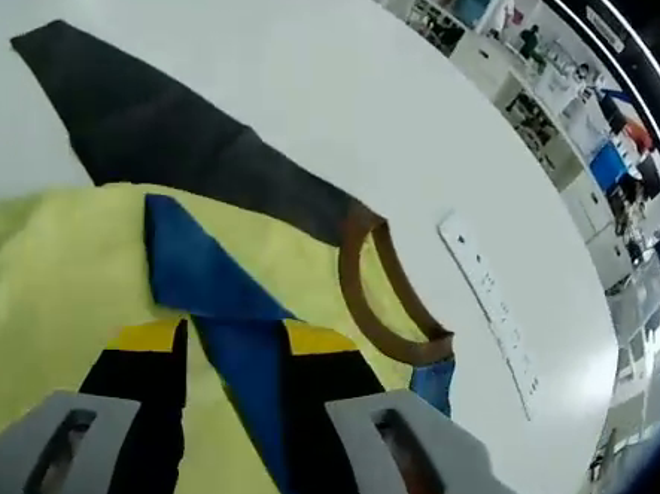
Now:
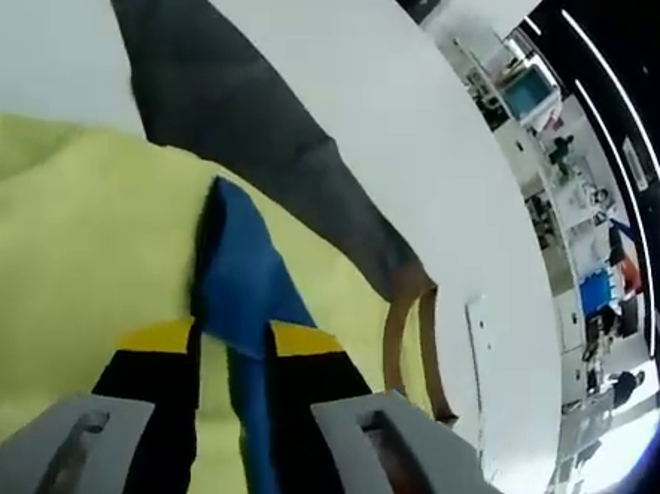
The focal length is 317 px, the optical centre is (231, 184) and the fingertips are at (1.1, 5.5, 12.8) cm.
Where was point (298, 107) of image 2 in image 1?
[214, 112]
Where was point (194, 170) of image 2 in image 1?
[131, 196]
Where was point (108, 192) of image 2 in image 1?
[72, 235]
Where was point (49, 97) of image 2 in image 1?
[14, 176]
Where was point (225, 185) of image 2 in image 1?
[155, 199]
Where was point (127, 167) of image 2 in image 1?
[80, 211]
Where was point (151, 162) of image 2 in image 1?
[97, 202]
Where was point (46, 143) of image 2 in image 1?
[22, 211]
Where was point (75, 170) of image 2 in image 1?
[46, 224]
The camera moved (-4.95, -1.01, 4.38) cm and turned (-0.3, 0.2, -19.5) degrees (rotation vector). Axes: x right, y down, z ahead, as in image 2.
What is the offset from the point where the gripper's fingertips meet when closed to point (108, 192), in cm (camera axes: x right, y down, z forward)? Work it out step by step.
Same point in image 1: (72, 235)
Lens distortion: too large to triangulate
Estimated depth ≈ 14.1 cm
Right of the camera ≈ -5.8 cm
Down from the camera ≈ 0.4 cm
From the fingertips = (right, down, depth) − fingertips = (-5.8, 0.4, 14.1) − (1.1, 5.5, 12.8) = (-6.9, -5.1, 1.3) cm
Is that point where the fingertips would close? no
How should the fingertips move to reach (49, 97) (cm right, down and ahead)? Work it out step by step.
Same point in image 1: (14, 176)
Lens distortion: too large to triangulate
Estimated depth ≈ 16.3 cm
Right of the camera ≈ -11.0 cm
Down from the camera ≈ -5.3 cm
From the fingertips = (right, down, depth) − fingertips = (-11.0, -5.3, 16.3) − (1.1, 5.5, 12.8) = (-12.1, -10.8, 3.5) cm
Is that point where the fingertips would close? no
